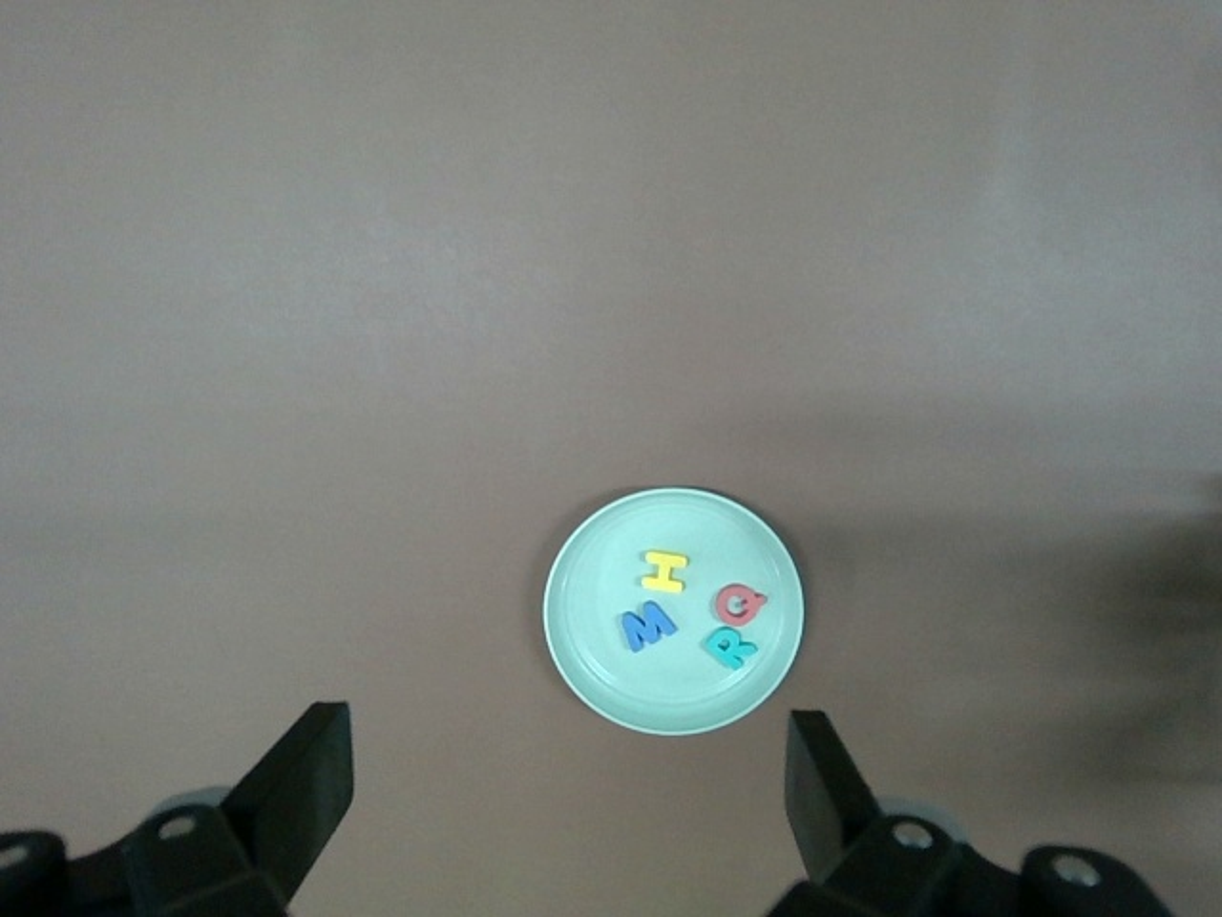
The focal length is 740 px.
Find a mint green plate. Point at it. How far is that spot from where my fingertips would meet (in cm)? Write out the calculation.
Where the fingertips would meet: pixel (570, 746), depth ≈ 16.4 cm
Mint green plate: pixel (676, 686), depth ≈ 59.7 cm
Ahead = object depth - fingertip depth = 59.7 - 16.4 = 43.3 cm
Right of the fingertips ≈ 5.9 cm
Down from the fingertips ≈ 11.5 cm
Distance = sqrt(ahead^2 + right^2 + down^2) = sqrt(43.3^2 + 5.9^2 + 11.5^2) = 45.2 cm
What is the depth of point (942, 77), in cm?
52.7
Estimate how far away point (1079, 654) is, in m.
0.596
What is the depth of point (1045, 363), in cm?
55.9
